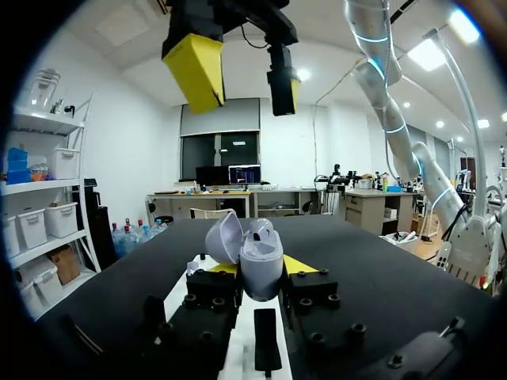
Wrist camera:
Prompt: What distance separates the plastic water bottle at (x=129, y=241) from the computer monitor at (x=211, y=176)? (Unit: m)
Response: 1.665

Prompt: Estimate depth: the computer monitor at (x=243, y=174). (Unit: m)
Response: 2.675

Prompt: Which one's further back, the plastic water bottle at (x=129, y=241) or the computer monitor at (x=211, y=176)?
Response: computer monitor

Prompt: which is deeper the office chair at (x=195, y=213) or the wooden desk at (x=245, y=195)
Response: wooden desk

